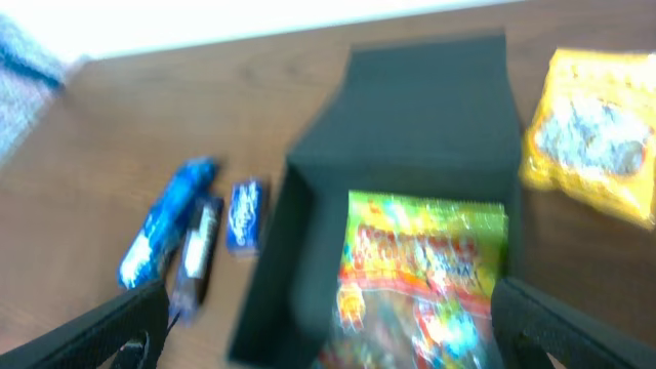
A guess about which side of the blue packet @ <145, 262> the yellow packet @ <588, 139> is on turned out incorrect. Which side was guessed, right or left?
left
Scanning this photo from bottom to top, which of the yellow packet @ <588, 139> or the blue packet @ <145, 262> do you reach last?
the yellow packet
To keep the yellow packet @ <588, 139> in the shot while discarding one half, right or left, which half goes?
left
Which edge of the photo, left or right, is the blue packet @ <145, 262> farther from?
right
